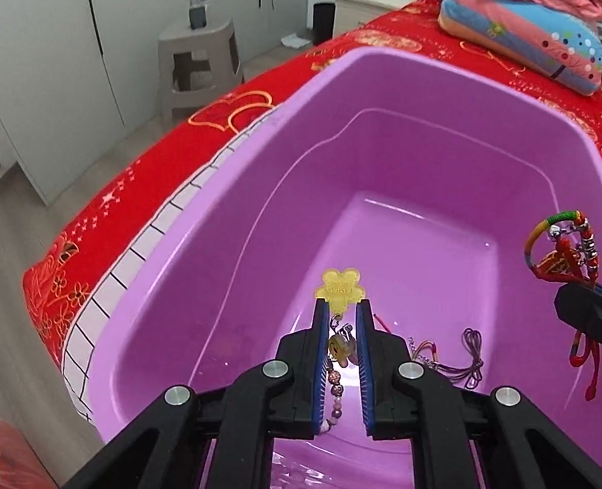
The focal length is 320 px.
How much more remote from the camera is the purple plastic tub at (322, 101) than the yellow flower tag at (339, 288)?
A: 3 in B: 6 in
A: 3 in
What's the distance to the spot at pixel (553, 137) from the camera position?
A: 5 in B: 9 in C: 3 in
B: 9 in
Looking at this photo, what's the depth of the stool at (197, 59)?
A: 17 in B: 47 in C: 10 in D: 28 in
B: 47 in
